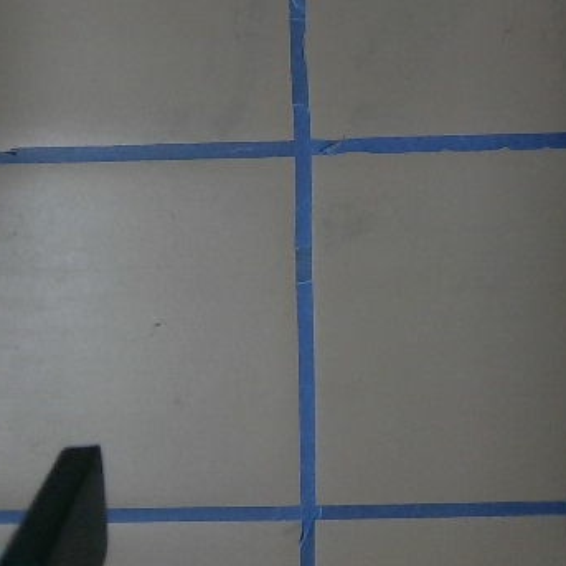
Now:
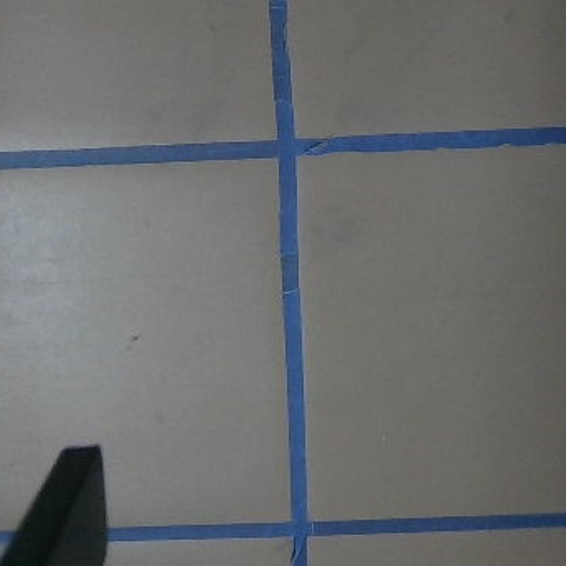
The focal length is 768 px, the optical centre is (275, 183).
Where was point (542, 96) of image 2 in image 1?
[537, 104]
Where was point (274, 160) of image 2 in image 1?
[291, 159]
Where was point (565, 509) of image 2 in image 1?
[560, 497]
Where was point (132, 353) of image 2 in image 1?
[155, 339]
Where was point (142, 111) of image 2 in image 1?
[171, 112]
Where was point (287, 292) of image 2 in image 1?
[301, 284]
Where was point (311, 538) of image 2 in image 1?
[318, 522]
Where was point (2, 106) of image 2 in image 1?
[42, 105]
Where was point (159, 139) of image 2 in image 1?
[185, 138]
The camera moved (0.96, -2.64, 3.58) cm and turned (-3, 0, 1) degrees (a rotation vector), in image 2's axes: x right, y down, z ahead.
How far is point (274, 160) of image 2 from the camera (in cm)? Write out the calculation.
In image 1: (291, 159)
Lens distortion: small
Corrected for the turn = (291, 159) rotated by (3, 0, -1) degrees = (290, 118)
Shift in y = 118 - 160 = -42 px
Pixels from centre = 118 - 183 = -65 px
Depth = (focal length * move down - pixels from centre * move ahead) / shift = (768 * (-2.64) - (-65) * 3.58) / (-42) = (-2027.52 - (-232.7)) / (-42) = -1794.82 / (-42) = 42.7 cm
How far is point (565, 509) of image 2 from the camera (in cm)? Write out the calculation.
In image 1: (560, 497)
Lens distortion: small
Corrected for the turn = (560, 497) rotated by (3, 0, -1) degrees = (559, 446)
Shift in y = 446 - 509 = -63 px
Pixels from centre = 446 - 183 = 263 px
Depth = (focal length * move down - pixels from centre * move ahead) / shift = (768 * (-2.64) - 263 * 3.58) / (-63) = (-2027.52 - 941.54) / (-63) = -2969.06 / (-63) = 47.1 cm
